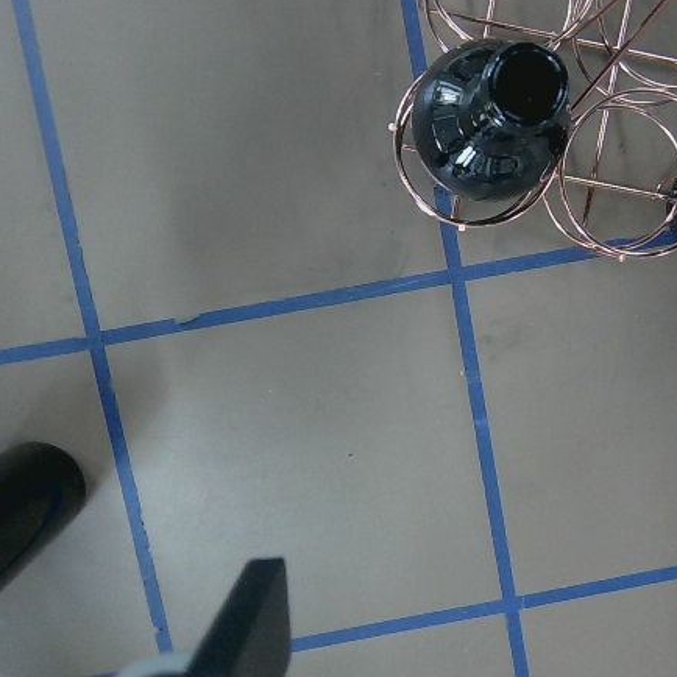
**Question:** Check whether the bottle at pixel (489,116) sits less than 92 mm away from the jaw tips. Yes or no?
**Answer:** no

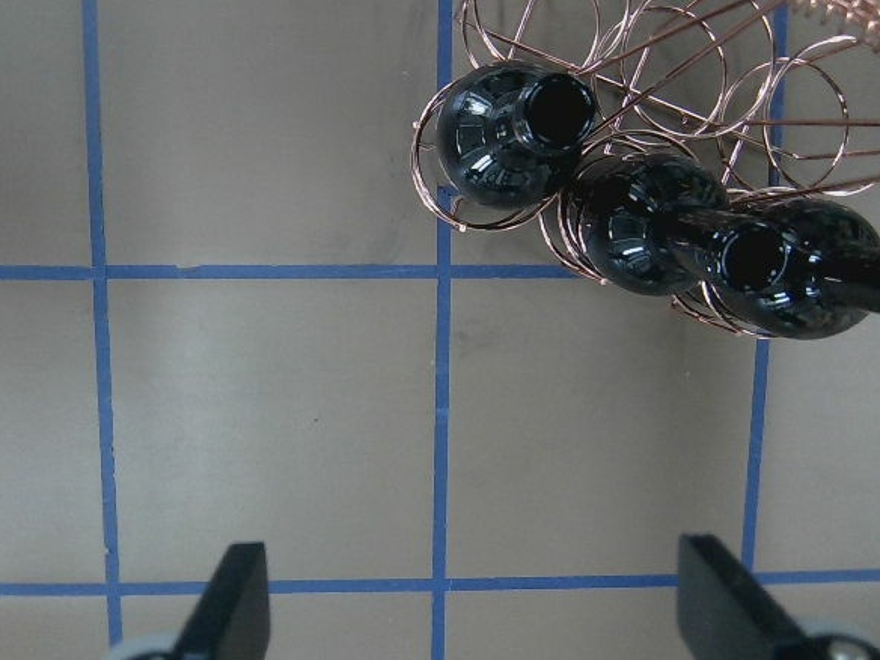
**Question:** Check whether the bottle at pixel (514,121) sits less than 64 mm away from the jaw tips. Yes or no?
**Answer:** no

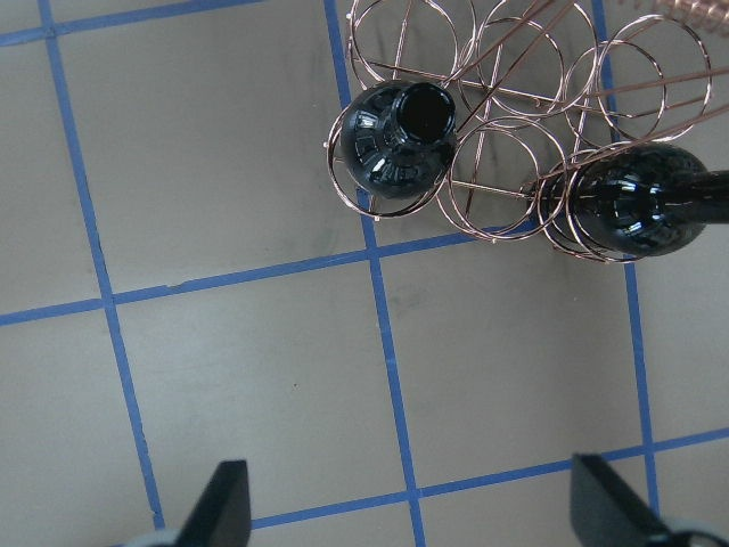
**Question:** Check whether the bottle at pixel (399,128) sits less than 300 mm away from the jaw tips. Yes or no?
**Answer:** yes

